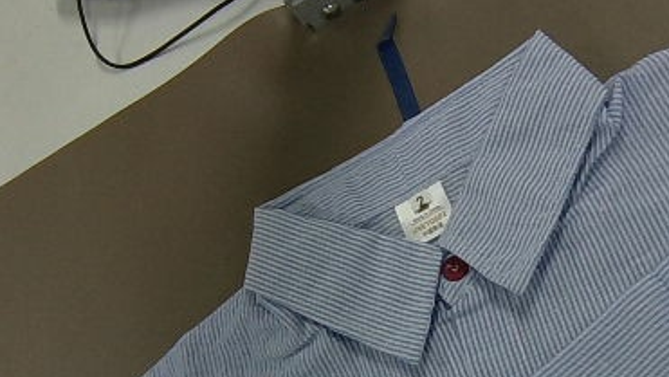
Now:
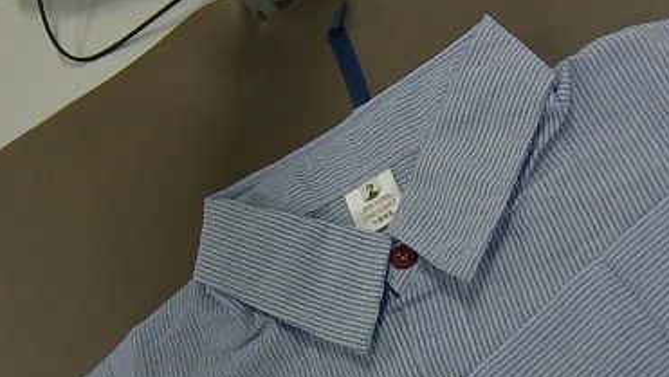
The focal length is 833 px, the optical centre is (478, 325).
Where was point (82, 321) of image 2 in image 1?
[131, 328]
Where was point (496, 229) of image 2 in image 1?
[548, 243]
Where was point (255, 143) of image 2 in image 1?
[304, 154]
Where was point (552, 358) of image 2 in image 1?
[605, 370]
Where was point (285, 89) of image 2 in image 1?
[334, 100]
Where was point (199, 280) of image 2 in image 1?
[249, 289]
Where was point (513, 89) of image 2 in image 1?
[565, 104]
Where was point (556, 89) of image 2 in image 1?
[608, 104]
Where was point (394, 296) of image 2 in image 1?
[444, 307]
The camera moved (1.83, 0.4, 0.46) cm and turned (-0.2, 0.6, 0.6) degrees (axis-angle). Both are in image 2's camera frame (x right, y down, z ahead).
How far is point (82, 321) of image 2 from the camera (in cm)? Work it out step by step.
In image 1: (131, 328)
Lens distortion: small
Without the rotation = (131, 328) rotated by (0.2, -0.6, -0.6) degrees = (121, 329)
Parallax in x = 121 − 82 = 39 px
Pixels from centre = 121 − 478 = -357 px
Depth = (focal length × move right − pixels from centre × move ahead) / parallax = (833 × 1.83 − (-357) × 0.46) / 39 = (1524.39 − (-164.22)) / 39 = 1688.61 / 39 = 43.3 cm
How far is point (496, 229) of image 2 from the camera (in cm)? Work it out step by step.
In image 1: (548, 243)
Lens distortion: small
Without the rotation = (548, 243) rotated by (0.2, -0.6, -0.6) degrees = (538, 239)
Parallax in x = 538 − 496 = 42 px
Pixels from centre = 538 − 478 = 60 px
Depth = (focal length × move right − pixels from centre × move ahead) / parallax = (833 × 1.83 − 60 × 0.46) / 42 = (1524.39 − 27.6) / 42 = 1496.79 / 42 = 35.6 cm
